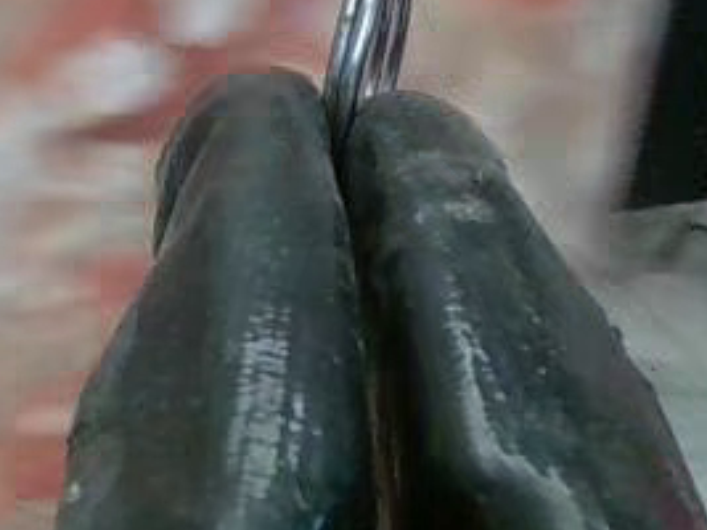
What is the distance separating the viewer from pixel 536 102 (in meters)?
0.343

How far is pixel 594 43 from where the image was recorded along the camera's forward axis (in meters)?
0.342

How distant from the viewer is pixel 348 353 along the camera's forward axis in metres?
0.061

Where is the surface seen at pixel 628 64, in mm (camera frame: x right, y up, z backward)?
(89, 66, -352)

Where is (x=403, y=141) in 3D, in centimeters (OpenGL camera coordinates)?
(0.4, 0.9, -7.9)

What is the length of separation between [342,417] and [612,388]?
16 mm

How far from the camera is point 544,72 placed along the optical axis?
1.113ft

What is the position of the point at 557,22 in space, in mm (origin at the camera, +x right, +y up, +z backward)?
(63, 76, -331)

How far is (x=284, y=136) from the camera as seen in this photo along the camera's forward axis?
7.7 centimetres

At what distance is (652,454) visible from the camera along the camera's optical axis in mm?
61

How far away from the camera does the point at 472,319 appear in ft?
0.205

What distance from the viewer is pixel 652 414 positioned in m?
0.064

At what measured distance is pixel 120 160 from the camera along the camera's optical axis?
0.955 feet
